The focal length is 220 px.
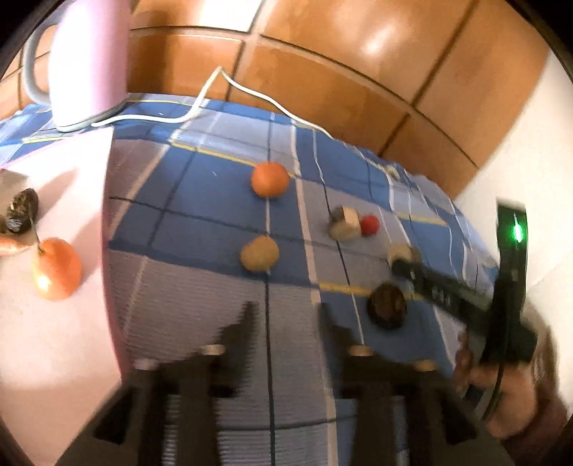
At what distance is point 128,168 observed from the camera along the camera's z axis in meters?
0.17

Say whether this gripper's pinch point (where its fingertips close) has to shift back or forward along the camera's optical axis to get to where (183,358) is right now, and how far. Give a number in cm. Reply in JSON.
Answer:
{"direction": "back", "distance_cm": 2.4}

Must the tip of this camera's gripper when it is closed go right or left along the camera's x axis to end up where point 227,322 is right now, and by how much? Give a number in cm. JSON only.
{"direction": "left", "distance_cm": 3.6}

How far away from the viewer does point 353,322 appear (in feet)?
0.55

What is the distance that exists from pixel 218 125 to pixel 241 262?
0.792 feet

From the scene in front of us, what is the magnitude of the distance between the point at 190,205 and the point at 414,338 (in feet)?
0.81

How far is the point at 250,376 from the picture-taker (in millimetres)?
115

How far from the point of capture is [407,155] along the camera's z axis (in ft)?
1.56

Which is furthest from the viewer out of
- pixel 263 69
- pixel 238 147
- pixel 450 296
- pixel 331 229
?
pixel 263 69

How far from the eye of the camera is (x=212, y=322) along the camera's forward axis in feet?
0.42

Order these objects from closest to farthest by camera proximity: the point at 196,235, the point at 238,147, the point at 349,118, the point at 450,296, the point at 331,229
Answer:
the point at 450,296 < the point at 196,235 < the point at 331,229 < the point at 238,147 < the point at 349,118

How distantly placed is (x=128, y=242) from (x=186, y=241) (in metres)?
0.05

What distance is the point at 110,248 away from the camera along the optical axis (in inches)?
4.84

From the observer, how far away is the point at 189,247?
0.507ft

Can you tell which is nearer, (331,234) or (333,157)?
(331,234)

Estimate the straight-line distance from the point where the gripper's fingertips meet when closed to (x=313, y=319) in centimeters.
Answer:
3.9

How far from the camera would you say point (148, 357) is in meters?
0.10

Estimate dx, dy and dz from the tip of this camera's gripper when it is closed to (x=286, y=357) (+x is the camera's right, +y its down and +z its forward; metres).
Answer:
(0.002, 0.035, 0.000)

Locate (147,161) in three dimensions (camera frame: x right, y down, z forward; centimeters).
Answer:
(-14.6, -9.4, 18.8)

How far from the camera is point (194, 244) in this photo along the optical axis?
158mm

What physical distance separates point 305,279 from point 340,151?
0.26m

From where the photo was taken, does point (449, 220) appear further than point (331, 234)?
Yes

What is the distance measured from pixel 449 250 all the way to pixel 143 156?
1.585ft

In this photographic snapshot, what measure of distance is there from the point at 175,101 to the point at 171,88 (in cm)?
7.9

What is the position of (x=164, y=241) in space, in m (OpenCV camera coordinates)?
(-0.090, -0.006, 0.148)

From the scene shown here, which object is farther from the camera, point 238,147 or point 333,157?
point 333,157

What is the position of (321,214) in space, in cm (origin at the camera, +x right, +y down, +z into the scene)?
(4.2, -3.9, 24.2)
